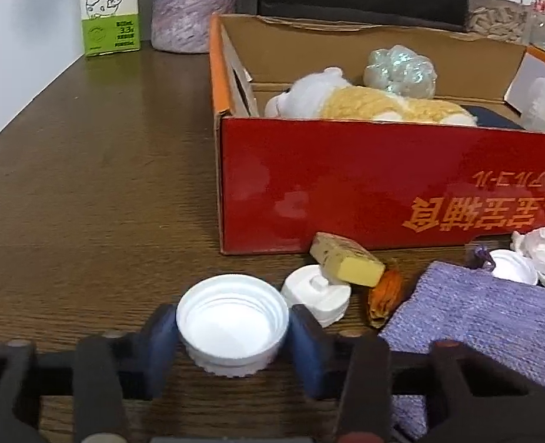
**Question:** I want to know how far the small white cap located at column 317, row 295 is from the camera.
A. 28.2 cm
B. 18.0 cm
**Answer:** B. 18.0 cm

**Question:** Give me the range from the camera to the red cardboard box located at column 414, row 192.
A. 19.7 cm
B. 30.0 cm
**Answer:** A. 19.7 cm

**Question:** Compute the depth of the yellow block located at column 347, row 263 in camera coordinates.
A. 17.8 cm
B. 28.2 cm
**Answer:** A. 17.8 cm

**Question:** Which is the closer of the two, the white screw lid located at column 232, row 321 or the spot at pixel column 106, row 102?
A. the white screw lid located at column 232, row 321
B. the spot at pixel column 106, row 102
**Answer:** A. the white screw lid located at column 232, row 321

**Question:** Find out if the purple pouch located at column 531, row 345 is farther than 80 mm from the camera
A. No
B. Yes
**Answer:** B. Yes

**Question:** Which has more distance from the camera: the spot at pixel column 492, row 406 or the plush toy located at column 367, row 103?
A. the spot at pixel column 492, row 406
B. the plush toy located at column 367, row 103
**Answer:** B. the plush toy located at column 367, row 103

